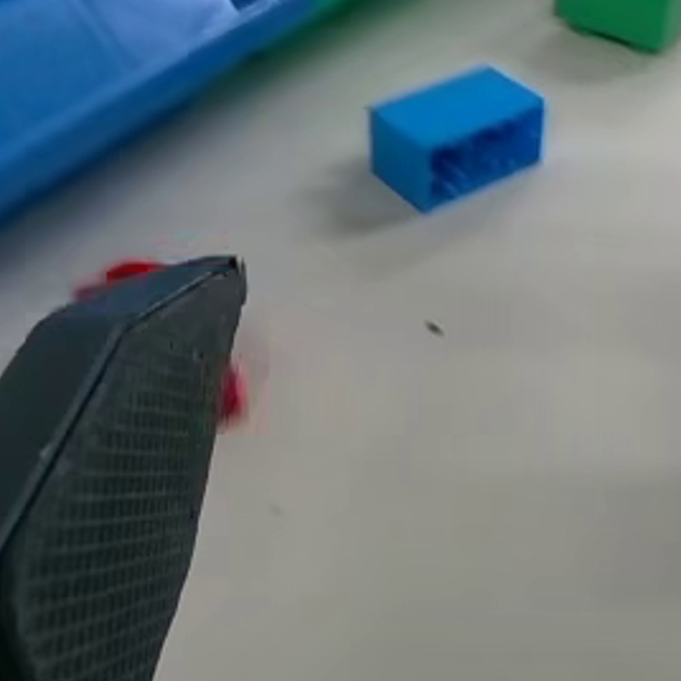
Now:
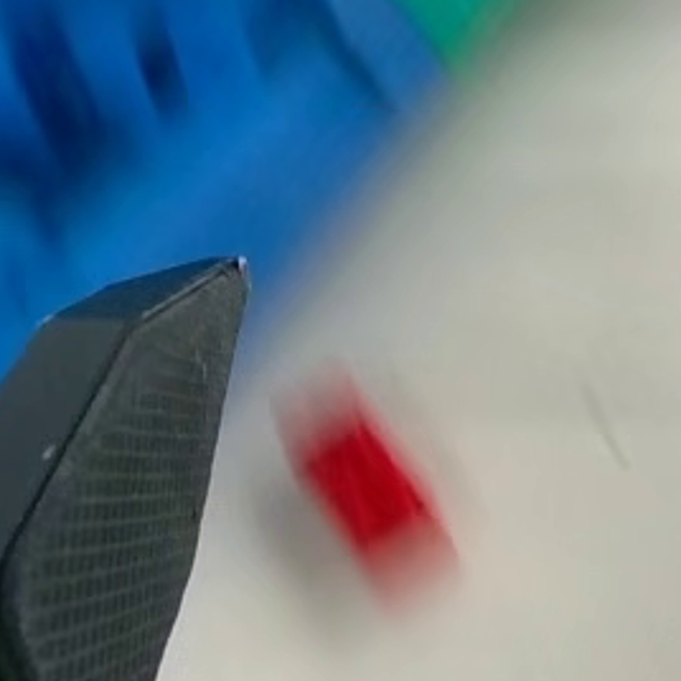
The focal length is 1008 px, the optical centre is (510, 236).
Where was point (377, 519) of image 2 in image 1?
hidden
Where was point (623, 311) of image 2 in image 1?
[470, 275]
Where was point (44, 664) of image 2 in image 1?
on the gripper
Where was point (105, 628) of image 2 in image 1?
on the gripper
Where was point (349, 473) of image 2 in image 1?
hidden
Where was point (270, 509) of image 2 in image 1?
hidden
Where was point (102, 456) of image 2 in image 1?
on the gripper
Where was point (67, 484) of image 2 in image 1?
on the gripper
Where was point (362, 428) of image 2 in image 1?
hidden
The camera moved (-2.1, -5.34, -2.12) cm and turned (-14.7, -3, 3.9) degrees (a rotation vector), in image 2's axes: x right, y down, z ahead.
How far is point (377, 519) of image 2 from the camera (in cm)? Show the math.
Match in image 1: hidden, so can't triangulate
Depth by eye ≈ 17.0 cm
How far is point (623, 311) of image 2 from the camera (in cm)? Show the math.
Match in image 1: (470, 275)
Lens distortion: small
Without the rotation = (470, 275) rotated by (14.7, 3, -3.9) degrees = (517, 14)
Parallax in y = 14 − 311 = -297 px
Pixels from centre = 14 − 236 = -222 px
Depth = (focal length × move down − pixels from centre × move ahead) ÷ parallax = (1008 × (-5.34) − (-222) × (-2.12)) ÷ (-297) = (-5382.72 − 470.64) ÷ (-297) = -5853.36 ÷ (-297) = 19.7 cm
